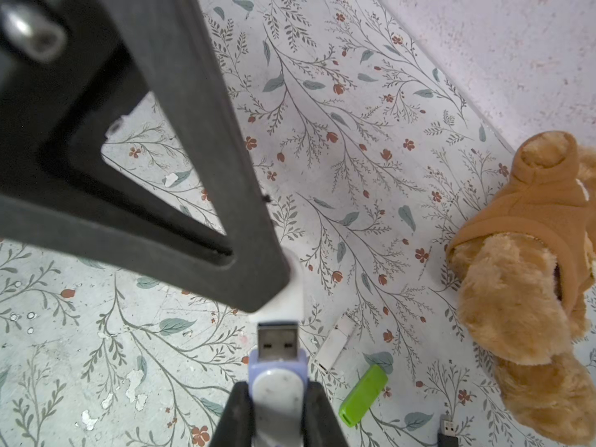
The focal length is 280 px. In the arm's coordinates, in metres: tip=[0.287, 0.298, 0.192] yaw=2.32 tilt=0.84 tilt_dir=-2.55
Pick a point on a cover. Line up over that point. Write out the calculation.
Cover: at (294, 292)
Going straight down, the gripper lands at: (279, 399)
Gap right in the picture ≈ 0.000 m
Gap up in the picture ≈ 0.029 m
Picture right, in the arm's axes = (cos(yaw), sin(yaw)) = (cos(2.32), sin(2.32)) = (-0.681, 0.732)
Picture up, in the arm's axes = (-sin(yaw), cos(yaw)) = (-0.732, -0.681)
Move = gap right × picture right + gap up × picture up = 0.000 × (-0.681, 0.732) + 0.029 × (-0.732, -0.681) = (-0.021, -0.020) m
New position = tip + move = (0.287, 0.298) + (-0.021, -0.020) = (0.266, 0.278) m
Length of the move = √((-0.021)² + (-0.020)²) = 0.029 m
Lined up before the move (within 0.02 m)? 0.029 ≥ 0.02, so no
